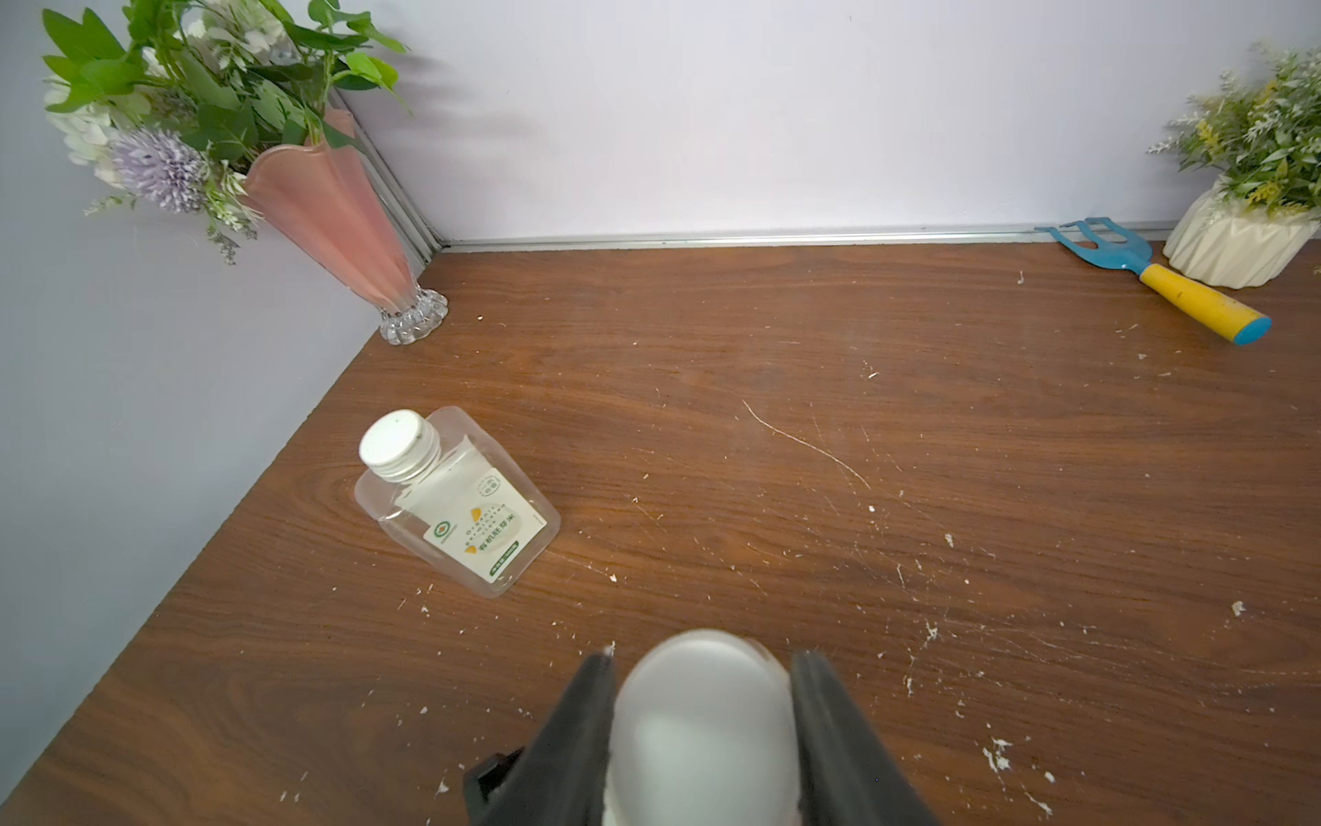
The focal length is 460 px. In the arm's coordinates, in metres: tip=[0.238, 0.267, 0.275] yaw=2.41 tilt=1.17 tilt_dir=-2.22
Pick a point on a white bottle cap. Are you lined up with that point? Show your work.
White bottle cap: at (702, 716)
Going straight down, the gripper lands at: (686, 680)
Offset right in the picture ≈ 0.005 m
Offset up in the picture ≈ -0.008 m
Picture right, in the arm's axes = (cos(yaw), sin(yaw)) = (cos(2.41), sin(2.41)) = (-0.744, 0.668)
Picture up, in the arm's axes = (-sin(yaw), cos(yaw)) = (-0.668, -0.744)
Move = offset right × picture right + offset up × picture up = 0.005 × (-0.744, 0.668) + (-0.008) × (-0.668, -0.744) = (0.002, 0.009) m
Goal = tip + move = (0.238, 0.267) + (0.002, 0.009) = (0.240, 0.276) m
Length of the move = √(0.002² + 0.009²) = 0.009 m
Lined up (within 0.02 m)? 0.009 < 0.02, so yes
